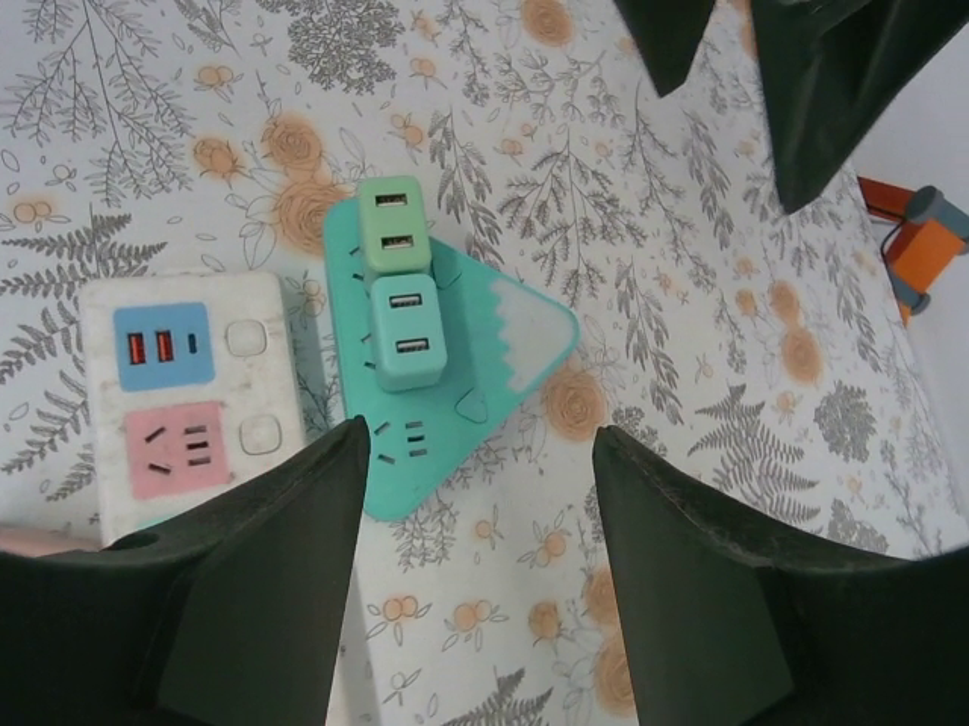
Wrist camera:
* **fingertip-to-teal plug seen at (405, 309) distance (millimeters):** 95
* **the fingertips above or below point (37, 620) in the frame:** above
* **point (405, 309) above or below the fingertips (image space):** above
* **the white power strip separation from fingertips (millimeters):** 147
